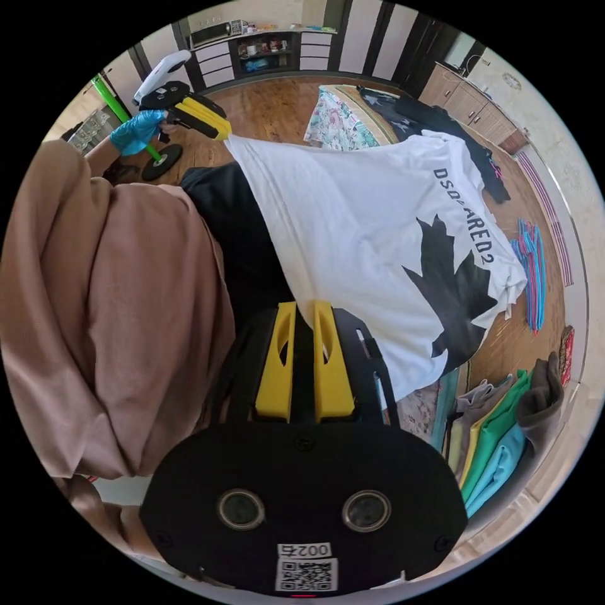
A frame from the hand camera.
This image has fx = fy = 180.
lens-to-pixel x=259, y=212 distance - 0.20 meters
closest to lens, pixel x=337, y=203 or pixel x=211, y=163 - Pixel x=337, y=203
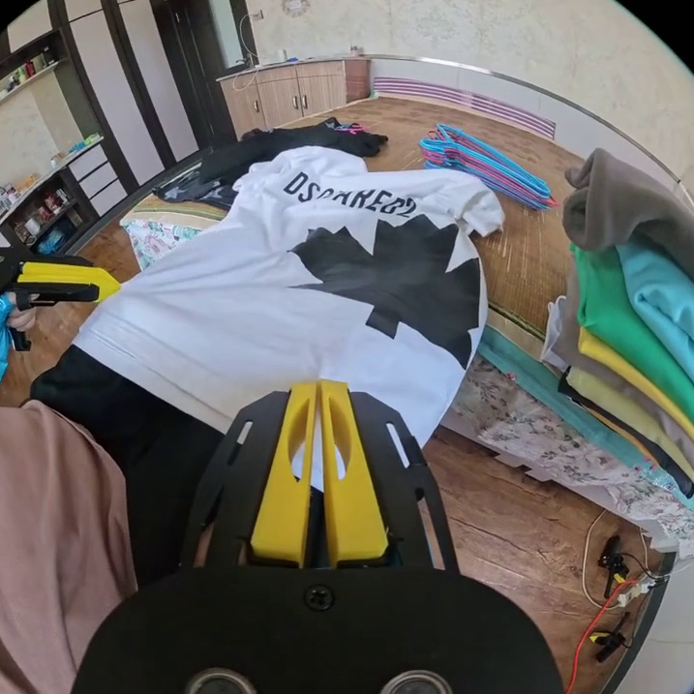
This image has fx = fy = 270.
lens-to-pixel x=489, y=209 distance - 0.43 meters
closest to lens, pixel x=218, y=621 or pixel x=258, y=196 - Pixel x=218, y=621
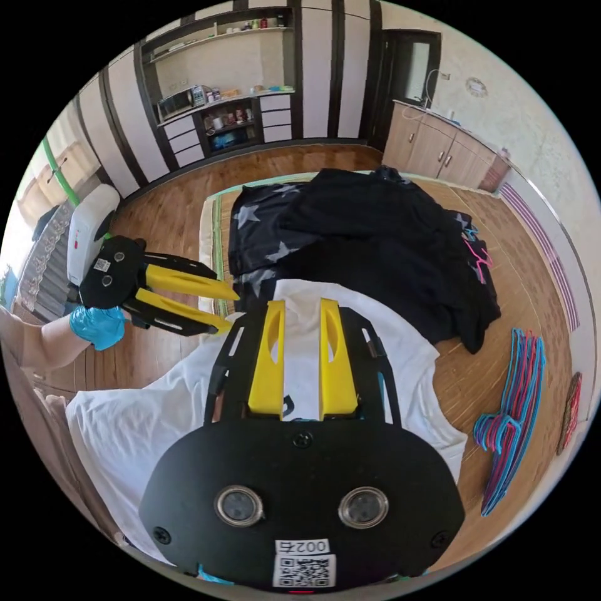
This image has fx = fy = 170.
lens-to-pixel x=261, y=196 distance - 0.43 meters
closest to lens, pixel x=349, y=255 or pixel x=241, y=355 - Pixel x=241, y=355
